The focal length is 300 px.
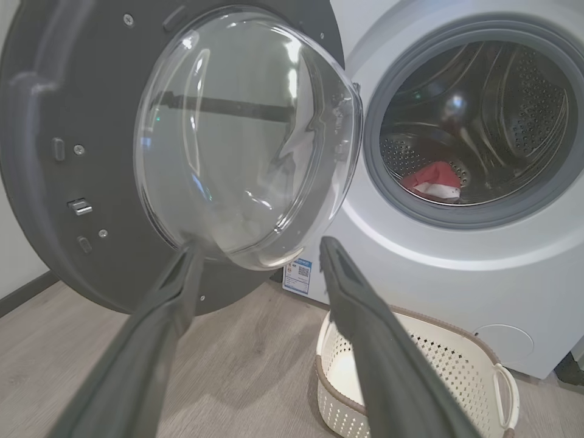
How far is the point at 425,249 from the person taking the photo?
0.623 meters

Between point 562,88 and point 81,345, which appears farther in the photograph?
point 81,345

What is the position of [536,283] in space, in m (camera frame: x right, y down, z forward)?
(0.431, 0.113, 0.551)

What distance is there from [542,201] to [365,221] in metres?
0.290

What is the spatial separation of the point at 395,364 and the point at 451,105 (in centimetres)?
90.9

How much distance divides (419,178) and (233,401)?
2.007 ft

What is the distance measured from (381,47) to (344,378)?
628mm

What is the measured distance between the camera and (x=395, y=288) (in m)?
0.678

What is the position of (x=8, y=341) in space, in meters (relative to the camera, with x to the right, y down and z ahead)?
(-0.686, 0.300, 0.660)

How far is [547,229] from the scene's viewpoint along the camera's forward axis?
520mm

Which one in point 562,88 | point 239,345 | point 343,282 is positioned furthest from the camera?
point 239,345

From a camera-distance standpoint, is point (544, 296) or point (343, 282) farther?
point (544, 296)

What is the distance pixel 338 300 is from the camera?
8.9 centimetres

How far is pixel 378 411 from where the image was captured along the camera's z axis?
0.065m

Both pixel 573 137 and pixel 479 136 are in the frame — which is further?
pixel 479 136

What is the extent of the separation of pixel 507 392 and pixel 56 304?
101.4 centimetres

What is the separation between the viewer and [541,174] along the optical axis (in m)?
0.503

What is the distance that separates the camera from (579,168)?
46.1 centimetres

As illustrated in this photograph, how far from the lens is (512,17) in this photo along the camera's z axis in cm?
40.4

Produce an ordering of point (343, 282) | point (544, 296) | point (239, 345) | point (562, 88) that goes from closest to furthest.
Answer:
point (343, 282) → point (562, 88) → point (544, 296) → point (239, 345)

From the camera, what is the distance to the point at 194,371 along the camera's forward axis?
64.7 cm

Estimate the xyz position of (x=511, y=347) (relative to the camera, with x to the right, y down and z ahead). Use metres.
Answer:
(0.446, 0.262, 0.635)

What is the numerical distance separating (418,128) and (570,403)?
2.340 feet
